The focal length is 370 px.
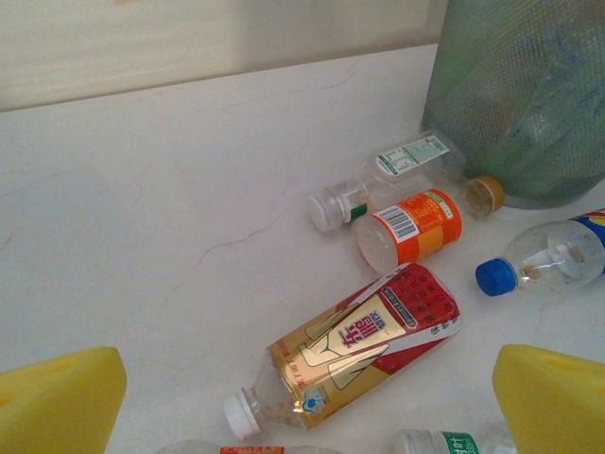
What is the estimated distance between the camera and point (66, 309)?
1.112ft

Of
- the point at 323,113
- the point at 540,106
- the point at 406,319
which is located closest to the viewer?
the point at 406,319

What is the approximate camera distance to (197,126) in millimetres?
482

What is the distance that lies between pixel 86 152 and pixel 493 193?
0.47 metres

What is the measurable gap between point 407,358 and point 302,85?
0.41 meters

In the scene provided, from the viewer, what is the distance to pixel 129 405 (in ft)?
0.96

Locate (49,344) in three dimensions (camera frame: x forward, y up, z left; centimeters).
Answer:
(32.0, -10.3, 22.1)

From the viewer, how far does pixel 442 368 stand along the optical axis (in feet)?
1.01

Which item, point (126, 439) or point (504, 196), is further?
point (504, 196)

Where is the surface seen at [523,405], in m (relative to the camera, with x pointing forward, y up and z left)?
(0.083, -0.040, -0.050)

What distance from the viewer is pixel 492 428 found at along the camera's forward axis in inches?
11.10

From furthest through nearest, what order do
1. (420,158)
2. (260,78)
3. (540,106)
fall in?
(260,78) → (420,158) → (540,106)

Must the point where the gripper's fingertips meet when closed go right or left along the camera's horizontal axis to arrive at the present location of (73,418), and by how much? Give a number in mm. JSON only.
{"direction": "left", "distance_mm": 49}

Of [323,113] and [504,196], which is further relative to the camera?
[323,113]

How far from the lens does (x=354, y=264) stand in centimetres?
36.5

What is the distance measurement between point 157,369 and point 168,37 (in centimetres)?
41.4

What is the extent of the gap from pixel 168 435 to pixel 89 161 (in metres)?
0.33

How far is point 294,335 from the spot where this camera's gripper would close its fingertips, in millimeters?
183

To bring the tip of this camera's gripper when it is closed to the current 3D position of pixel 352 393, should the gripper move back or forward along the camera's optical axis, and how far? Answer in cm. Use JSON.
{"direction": "forward", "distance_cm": 15.7}

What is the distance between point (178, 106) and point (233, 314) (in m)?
0.32

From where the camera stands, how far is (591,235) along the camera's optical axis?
1.032 feet

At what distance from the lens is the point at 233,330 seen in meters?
0.33

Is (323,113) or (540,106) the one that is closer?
(540,106)

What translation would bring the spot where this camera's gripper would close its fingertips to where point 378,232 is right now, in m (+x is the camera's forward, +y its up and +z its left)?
(0.221, 0.030, -0.062)

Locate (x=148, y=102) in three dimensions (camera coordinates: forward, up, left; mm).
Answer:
(509, 170, 212)

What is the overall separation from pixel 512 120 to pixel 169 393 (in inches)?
14.76

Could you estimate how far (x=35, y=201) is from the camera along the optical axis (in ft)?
1.35
